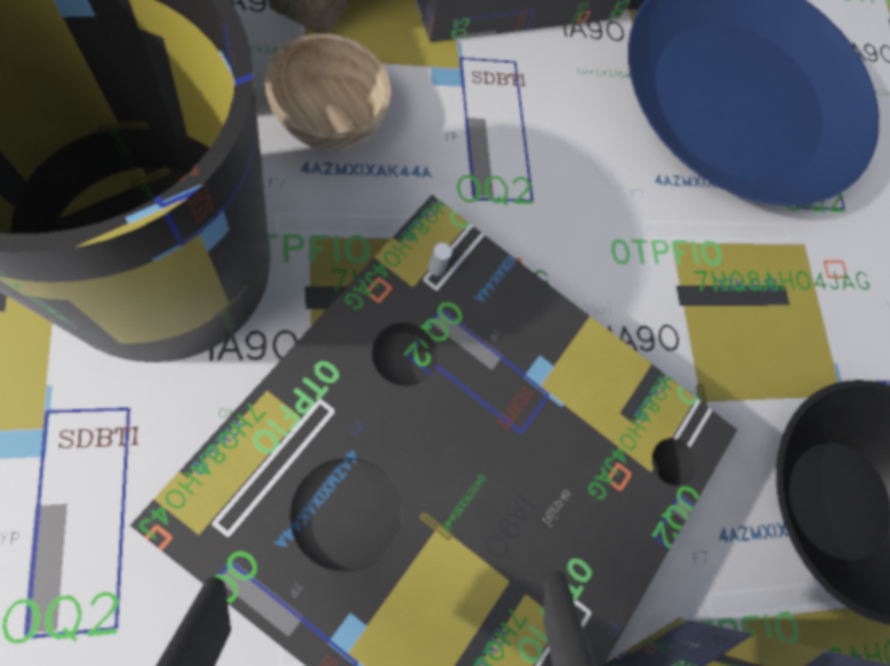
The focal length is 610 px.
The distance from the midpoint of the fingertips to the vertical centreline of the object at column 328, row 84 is 0.202 m.
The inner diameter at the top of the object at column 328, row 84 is 0.048 m.
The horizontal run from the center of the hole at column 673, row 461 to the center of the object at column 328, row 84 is 0.209 m.
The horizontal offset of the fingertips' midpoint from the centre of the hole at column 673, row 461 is 0.121 m.
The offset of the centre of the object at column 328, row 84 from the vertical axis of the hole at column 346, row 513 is 0.178 m.
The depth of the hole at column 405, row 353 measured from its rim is 0.012 m.
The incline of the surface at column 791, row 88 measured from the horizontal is 0 deg.
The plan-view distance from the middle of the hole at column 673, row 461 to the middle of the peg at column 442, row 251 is 0.117 m.
